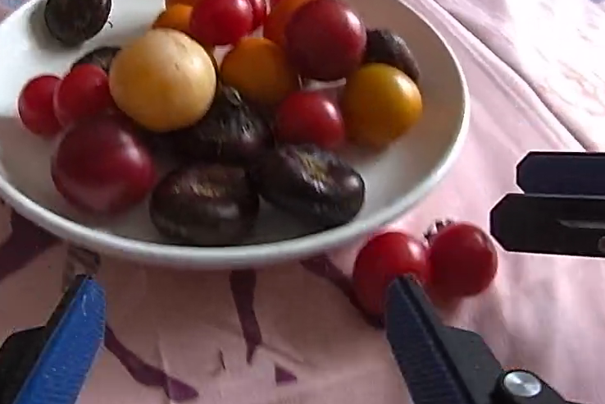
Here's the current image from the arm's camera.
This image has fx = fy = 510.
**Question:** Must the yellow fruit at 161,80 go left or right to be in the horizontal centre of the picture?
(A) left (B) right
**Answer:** (B) right

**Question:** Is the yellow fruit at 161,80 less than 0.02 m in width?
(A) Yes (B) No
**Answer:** (B) No

